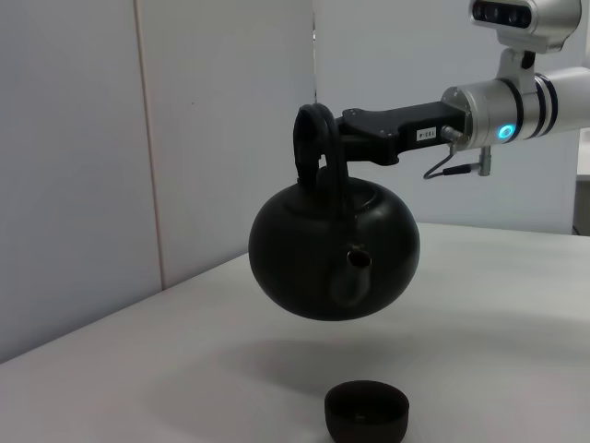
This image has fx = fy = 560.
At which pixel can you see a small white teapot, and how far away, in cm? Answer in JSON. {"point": null, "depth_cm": null}
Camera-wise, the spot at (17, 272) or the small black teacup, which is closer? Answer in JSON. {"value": "small black teacup"}
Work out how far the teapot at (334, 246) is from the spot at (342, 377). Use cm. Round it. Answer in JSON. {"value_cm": 13}
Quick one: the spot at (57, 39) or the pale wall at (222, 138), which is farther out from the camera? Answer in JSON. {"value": "pale wall at (222, 138)"}
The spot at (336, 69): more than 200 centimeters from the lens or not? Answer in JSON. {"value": false}
